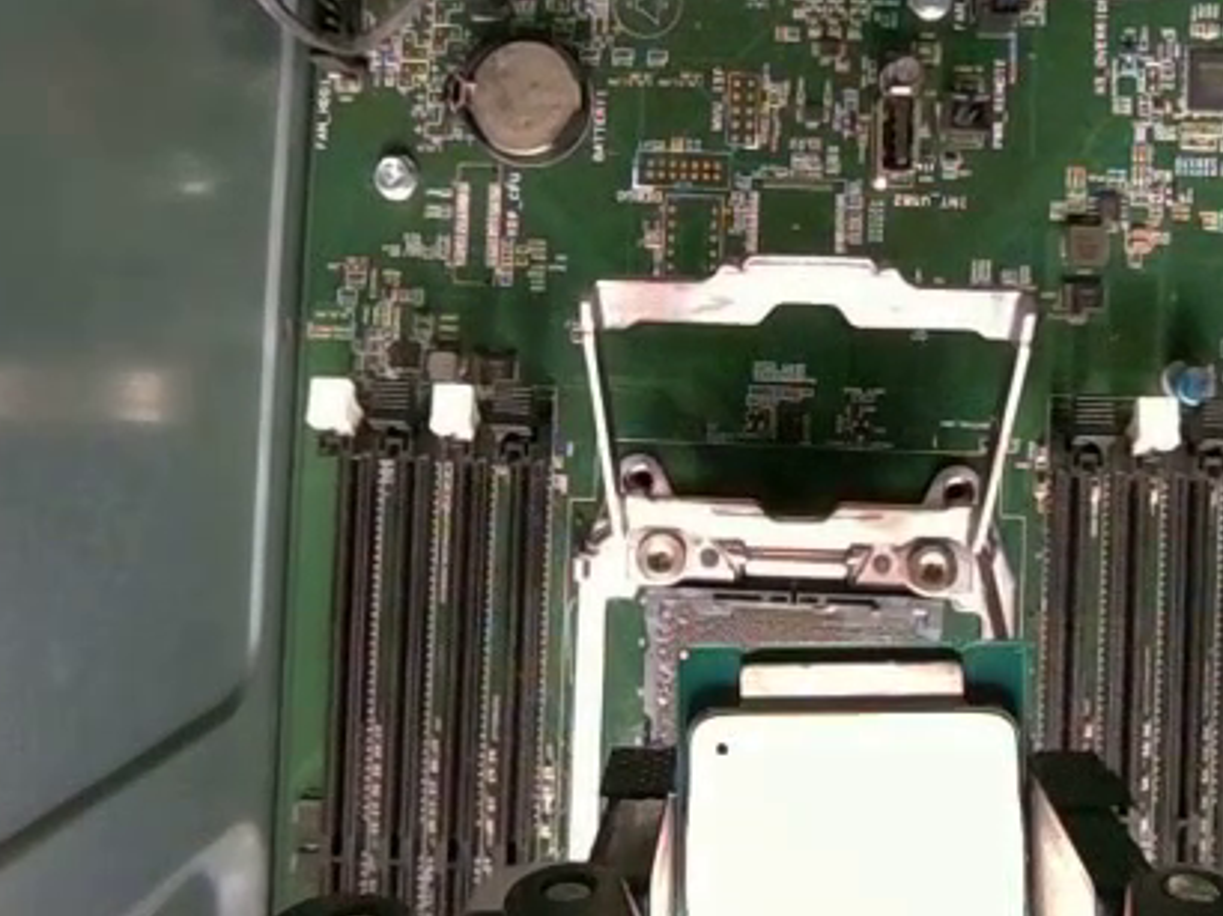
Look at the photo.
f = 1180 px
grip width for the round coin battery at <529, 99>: 0.8 inches
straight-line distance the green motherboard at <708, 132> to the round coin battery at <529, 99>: 1.3 inches
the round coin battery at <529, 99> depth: 8.1 inches
